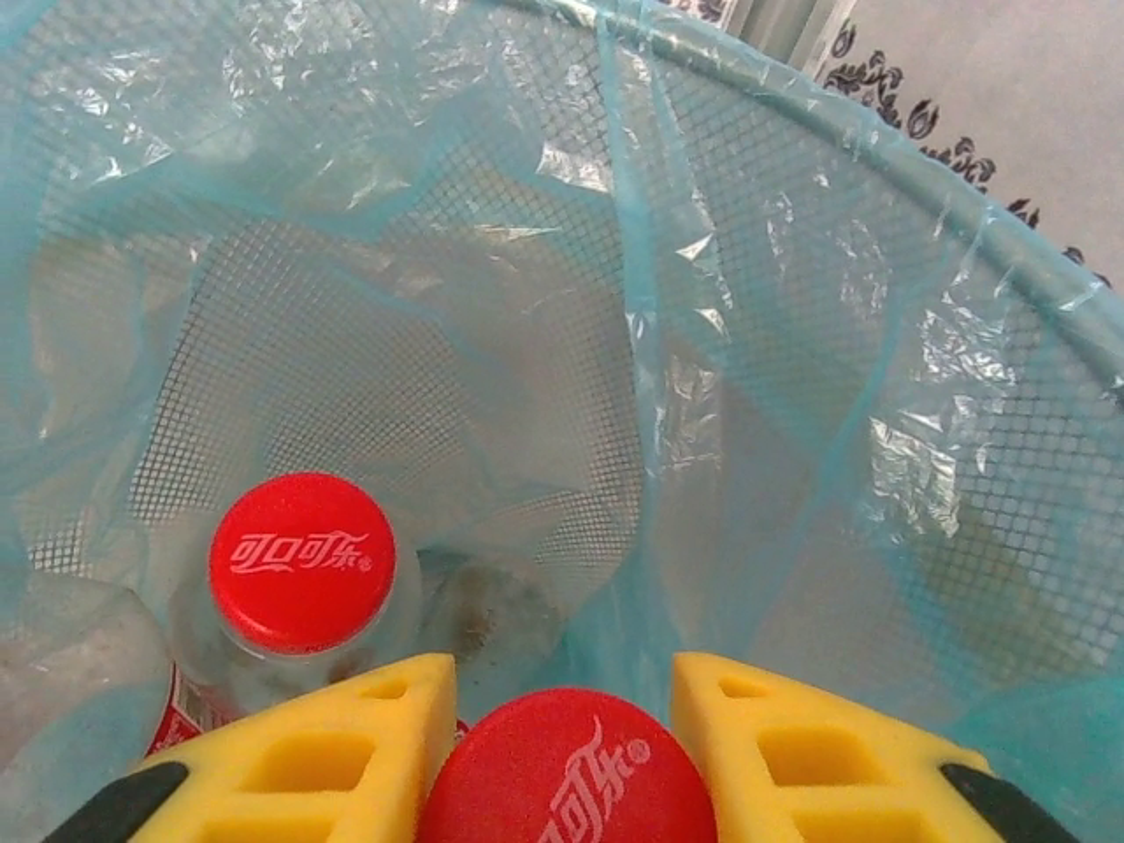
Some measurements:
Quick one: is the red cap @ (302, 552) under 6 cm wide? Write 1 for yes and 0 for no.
1
